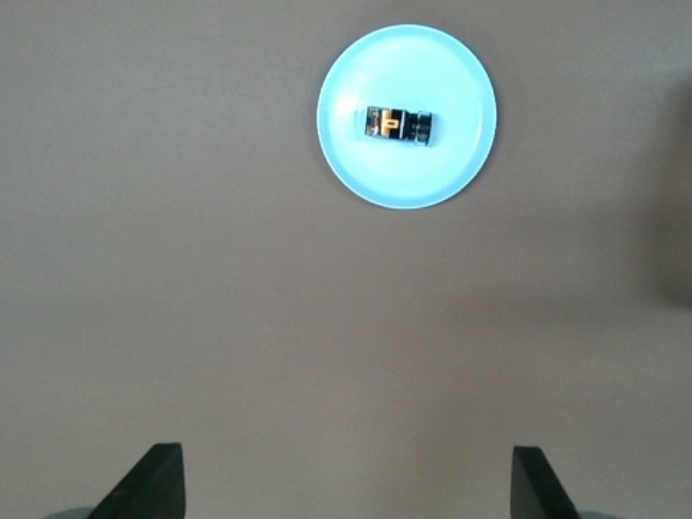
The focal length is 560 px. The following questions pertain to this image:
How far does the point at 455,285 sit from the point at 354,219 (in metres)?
0.14

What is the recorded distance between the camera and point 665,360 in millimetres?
608

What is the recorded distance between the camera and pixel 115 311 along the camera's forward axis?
26.57 inches

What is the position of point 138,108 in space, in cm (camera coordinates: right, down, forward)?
(-22.5, -16.5, 62.4)

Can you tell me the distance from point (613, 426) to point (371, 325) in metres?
0.31

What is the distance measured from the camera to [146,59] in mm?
613

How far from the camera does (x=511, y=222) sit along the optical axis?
0.60 m

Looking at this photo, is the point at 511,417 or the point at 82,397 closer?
the point at 511,417

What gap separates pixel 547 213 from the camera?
59.3 centimetres

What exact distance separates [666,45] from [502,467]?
0.50 m

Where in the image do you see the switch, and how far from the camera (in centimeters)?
(400, 127), 55.7 centimeters

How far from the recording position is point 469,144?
580 millimetres

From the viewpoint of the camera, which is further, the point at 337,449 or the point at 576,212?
the point at 337,449

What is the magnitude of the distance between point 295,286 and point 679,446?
489 mm

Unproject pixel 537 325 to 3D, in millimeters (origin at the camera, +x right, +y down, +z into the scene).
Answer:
(217, 75, 618)

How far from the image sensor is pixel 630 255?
590 millimetres

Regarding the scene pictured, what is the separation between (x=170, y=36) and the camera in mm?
605

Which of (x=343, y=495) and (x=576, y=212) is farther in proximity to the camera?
(x=343, y=495)
